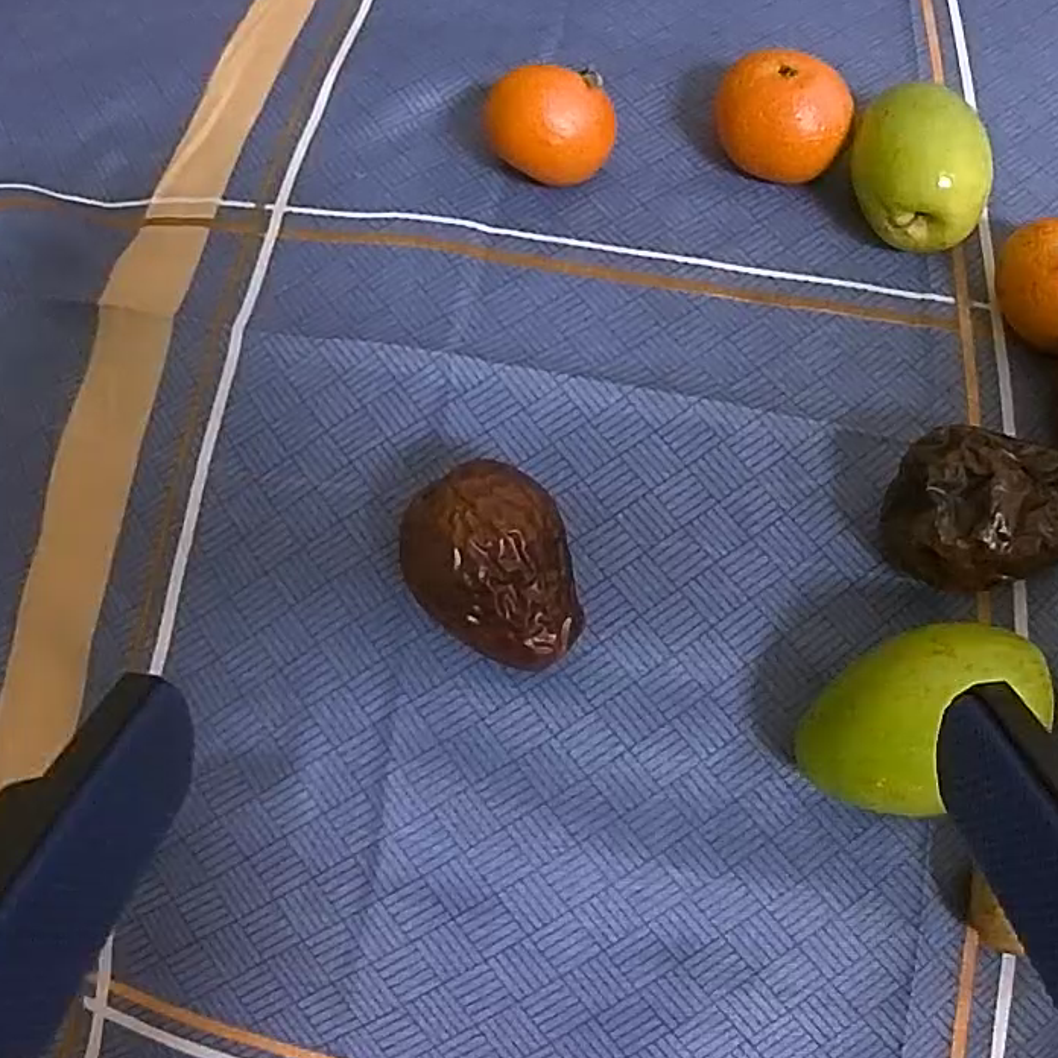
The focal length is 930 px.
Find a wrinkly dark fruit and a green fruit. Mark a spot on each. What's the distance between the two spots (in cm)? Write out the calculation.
Wrinkly dark fruit: pixel (485, 560), depth: about 17.9 cm
Green fruit: pixel (865, 738), depth: about 16.0 cm
Offset across the image: about 7.8 cm
Depth offset = 17.9 - 16.0 = 1.9 cm
Distance = sqrt(offset across the image^2 + depth offset^2) = sqrt(7.8^2 + 1.9^2) = 8.0 cm
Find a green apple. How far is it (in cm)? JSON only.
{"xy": [917, 161], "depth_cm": 21.3}
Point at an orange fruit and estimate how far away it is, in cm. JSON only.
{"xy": [782, 113], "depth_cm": 22.8}
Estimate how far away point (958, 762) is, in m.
0.099
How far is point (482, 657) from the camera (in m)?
0.196
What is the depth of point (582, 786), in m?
0.183
